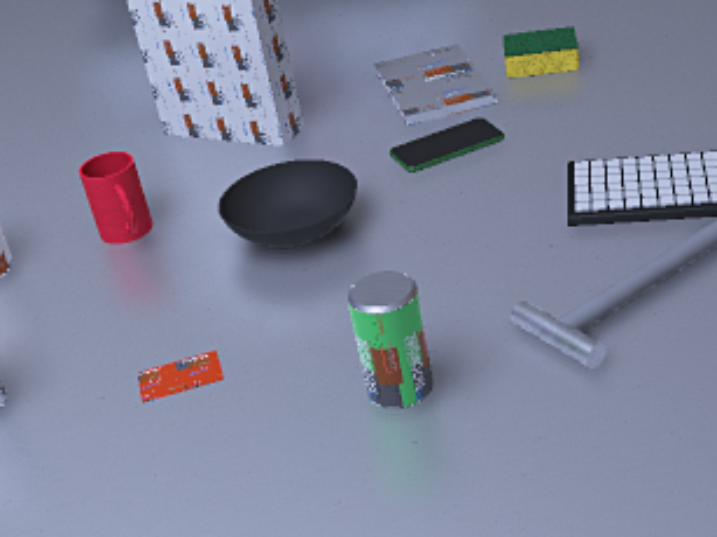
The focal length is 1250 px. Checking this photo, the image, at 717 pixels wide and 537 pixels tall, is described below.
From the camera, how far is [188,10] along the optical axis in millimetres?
1648

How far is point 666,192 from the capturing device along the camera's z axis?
1.417 m

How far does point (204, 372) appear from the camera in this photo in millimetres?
1304

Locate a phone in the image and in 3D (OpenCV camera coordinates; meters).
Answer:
(447,145), at (0.115, -0.159, 1.614)

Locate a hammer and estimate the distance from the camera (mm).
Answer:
(620, 295), 1261 mm

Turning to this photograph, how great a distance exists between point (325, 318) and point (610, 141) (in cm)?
47.1

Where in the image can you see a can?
(391,339)

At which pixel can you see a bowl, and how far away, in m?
(288, 201), 1.556 m

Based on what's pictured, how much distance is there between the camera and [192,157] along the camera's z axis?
5.651 ft

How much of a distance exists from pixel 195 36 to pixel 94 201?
0.934ft

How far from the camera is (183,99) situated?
1742 millimetres

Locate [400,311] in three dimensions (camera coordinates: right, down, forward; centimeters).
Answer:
(3.9, 4.0, 114.0)

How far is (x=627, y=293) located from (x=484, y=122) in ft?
1.501

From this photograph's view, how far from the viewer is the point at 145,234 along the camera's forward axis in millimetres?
1566

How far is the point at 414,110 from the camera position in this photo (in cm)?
169.7

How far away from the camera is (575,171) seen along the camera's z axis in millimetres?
1489

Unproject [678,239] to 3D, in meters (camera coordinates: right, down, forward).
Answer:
(0.353, -0.032, 1.364)
